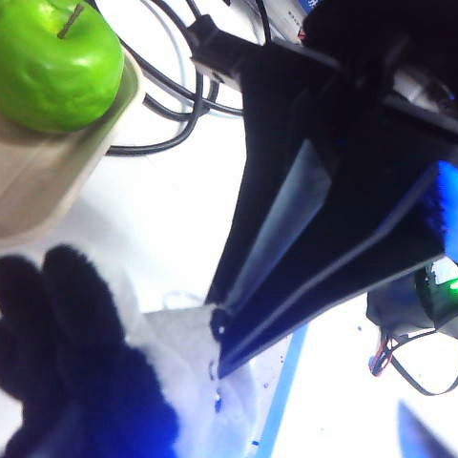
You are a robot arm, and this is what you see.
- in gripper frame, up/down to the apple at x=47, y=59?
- 5 cm up.
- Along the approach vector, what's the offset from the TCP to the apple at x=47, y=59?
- 18 cm from the fingertips.
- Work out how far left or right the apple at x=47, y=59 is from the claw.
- 11 cm left, more or less.
